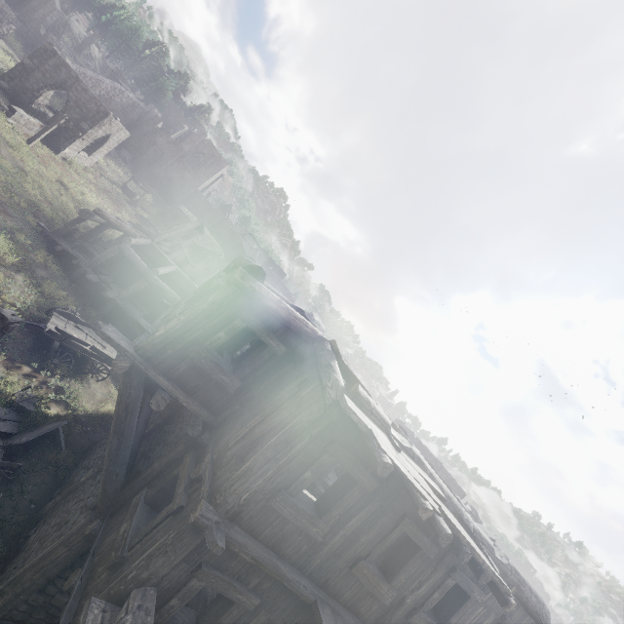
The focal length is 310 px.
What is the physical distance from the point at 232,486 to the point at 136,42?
332 feet

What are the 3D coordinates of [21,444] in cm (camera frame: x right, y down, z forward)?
(-879, 400, 945)

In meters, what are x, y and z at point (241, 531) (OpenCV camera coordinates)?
(-1.11, 3.47, 4.92)

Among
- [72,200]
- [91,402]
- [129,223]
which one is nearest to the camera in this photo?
[91,402]

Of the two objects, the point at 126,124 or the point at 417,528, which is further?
the point at 126,124

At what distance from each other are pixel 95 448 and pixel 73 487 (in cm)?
224

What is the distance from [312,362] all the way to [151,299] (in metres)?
16.5

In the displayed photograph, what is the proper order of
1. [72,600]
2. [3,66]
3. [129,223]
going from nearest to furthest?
1. [72,600]
2. [129,223]
3. [3,66]

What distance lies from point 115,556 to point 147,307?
16515mm

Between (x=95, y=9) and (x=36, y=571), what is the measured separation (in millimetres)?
108406

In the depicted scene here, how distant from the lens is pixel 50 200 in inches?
800

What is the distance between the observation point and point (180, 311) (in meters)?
6.94

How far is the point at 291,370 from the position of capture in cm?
704

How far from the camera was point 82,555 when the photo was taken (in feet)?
21.3

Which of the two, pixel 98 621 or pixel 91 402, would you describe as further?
pixel 91 402

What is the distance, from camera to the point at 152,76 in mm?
51656

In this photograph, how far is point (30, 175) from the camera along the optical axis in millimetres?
18969

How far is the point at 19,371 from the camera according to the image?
35.6 feet

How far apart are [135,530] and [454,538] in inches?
215

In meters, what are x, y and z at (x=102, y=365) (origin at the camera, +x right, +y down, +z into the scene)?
(-8.80, 2.24, 13.13)

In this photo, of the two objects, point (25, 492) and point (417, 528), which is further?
point (25, 492)

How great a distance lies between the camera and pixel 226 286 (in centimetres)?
645

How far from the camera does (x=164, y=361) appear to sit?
6.34 meters
